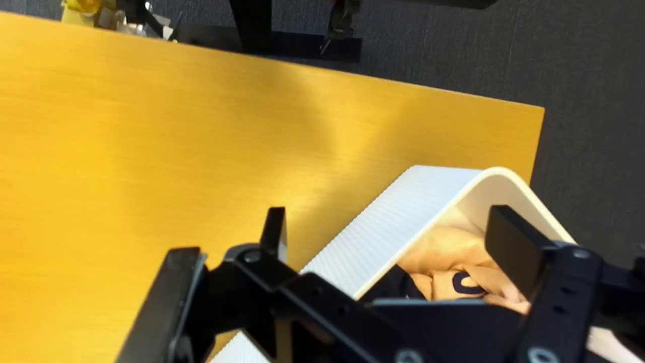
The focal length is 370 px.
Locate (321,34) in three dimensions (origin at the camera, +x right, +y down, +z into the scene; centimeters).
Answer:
(-0.2, -48.6, 121.2)

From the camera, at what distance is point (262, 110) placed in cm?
42.1

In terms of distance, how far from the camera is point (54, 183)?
0.401 m

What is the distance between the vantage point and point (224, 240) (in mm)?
428

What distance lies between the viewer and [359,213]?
448mm

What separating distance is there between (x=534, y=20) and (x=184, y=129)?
4.392 ft

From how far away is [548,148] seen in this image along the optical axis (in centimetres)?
133.3

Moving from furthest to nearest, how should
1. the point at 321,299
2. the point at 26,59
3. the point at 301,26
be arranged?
the point at 301,26 → the point at 26,59 → the point at 321,299

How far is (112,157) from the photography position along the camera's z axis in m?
0.404

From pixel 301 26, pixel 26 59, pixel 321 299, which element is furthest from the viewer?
pixel 301 26

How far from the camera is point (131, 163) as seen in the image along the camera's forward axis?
407 millimetres

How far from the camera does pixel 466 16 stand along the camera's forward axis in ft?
4.099

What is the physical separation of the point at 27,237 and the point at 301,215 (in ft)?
0.975

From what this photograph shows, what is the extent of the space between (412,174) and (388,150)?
0.143 feet

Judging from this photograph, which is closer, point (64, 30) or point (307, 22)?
point (64, 30)

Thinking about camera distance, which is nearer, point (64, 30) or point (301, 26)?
point (64, 30)

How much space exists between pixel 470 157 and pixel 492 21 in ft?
3.386

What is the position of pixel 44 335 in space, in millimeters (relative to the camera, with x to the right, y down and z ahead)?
(-310, 172, 414)

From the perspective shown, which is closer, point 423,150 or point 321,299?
point 321,299

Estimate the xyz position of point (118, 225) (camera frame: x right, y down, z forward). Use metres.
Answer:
(-0.226, 0.048, 0.411)

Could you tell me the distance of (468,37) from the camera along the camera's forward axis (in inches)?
49.51

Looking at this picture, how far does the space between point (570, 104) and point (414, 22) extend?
0.641 meters

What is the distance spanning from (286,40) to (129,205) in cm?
92.3
